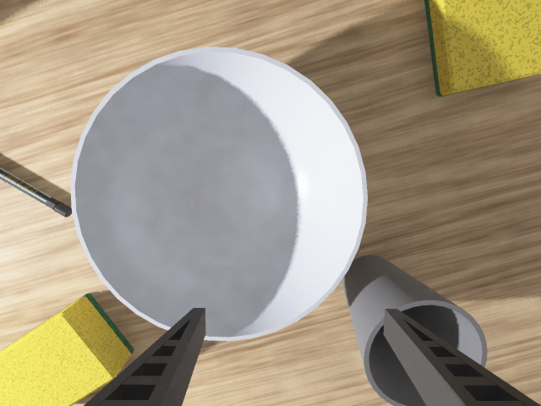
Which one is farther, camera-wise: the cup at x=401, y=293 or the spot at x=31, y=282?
the spot at x=31, y=282
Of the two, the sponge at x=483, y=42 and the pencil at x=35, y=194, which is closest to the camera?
the sponge
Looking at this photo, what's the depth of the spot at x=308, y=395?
12.9 inches
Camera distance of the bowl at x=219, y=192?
11.4 inches
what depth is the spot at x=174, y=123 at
10.4 inches
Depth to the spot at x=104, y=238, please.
9.5 inches
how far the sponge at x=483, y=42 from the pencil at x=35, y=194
15.2 inches
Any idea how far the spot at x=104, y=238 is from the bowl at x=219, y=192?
3.9 inches
